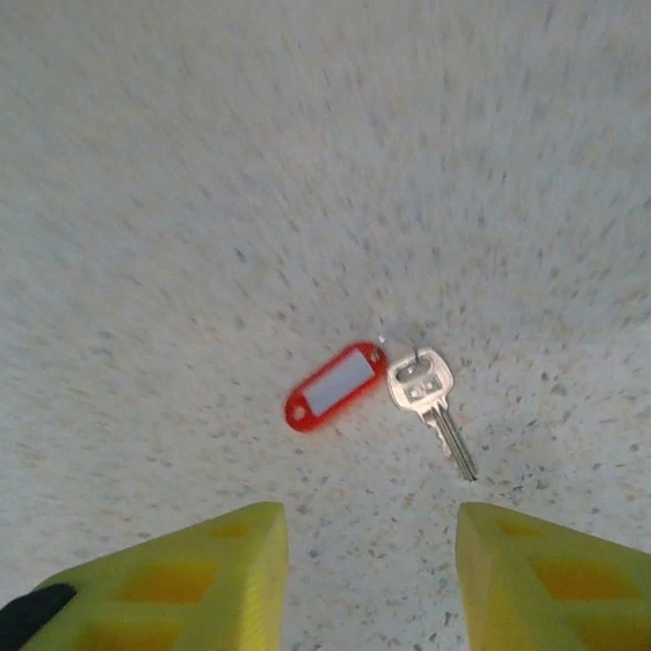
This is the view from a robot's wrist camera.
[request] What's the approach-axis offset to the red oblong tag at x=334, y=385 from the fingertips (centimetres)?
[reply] Around 11.9 cm
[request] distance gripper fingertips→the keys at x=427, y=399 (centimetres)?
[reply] Around 11.9 cm
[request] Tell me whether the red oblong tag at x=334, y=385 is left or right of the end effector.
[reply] Left
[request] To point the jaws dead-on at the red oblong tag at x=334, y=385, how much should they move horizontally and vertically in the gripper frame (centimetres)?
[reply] Left by 1.4 cm and down by 4.5 cm
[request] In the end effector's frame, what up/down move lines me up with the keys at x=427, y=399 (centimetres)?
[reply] Down by 4.5 cm
